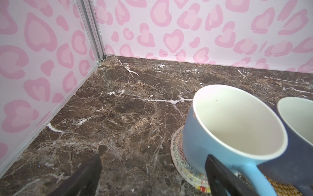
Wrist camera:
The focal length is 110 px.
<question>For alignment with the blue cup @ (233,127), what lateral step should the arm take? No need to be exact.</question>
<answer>4 in right.</answer>
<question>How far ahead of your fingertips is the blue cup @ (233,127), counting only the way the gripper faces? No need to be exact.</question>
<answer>Approximately 2 in.</answer>
